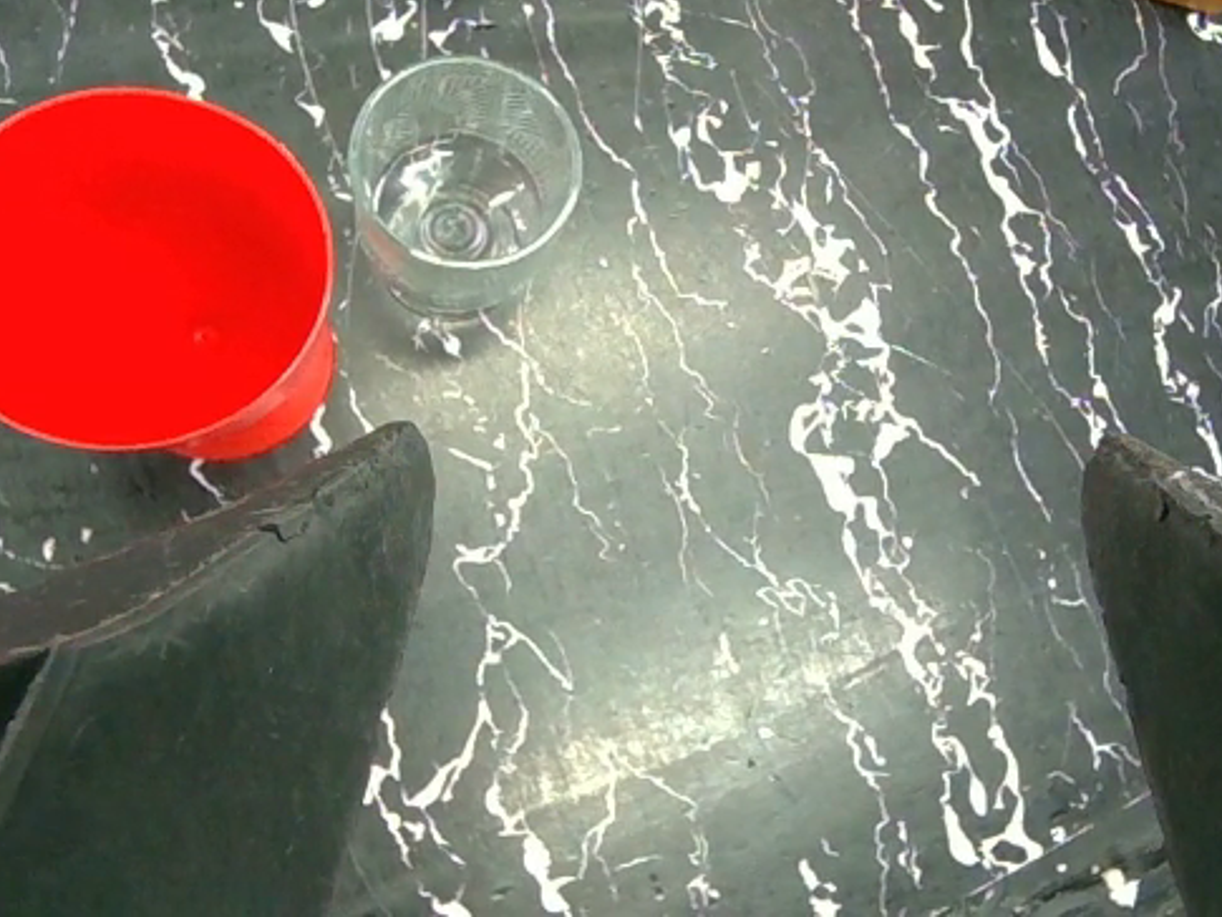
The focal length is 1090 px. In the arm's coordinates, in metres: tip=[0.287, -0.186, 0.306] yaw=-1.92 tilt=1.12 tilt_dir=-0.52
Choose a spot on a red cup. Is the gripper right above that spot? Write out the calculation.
Red cup: at (127, 230)
Spot straight below the gripper: (514, 519)
Gap right in the picture ≈ -0.120 m
Gap up in the picture ≈ 0.072 m
Picture right, in the arm's axes = (cos(yaw), sin(yaw)) = (cos(-1.92), sin(-1.92)) = (-0.342, -0.940)
Picture up, in the arm's axes = (-sin(yaw), cos(yaw)) = (0.940, -0.342)
Move = gap right × picture right + gap up × picture up = -0.120 × (-0.342, -0.940) + 0.072 × (0.940, -0.342) = (0.109, 0.088) m
New position = tip + move = (0.287, -0.186) + (0.109, 0.088) = (0.396, -0.098) m
Distance to move = √(0.109² + 0.088²) = 0.140 m
Lined up (within 0.02 m)? 0.140 ≥ 0.02, so no
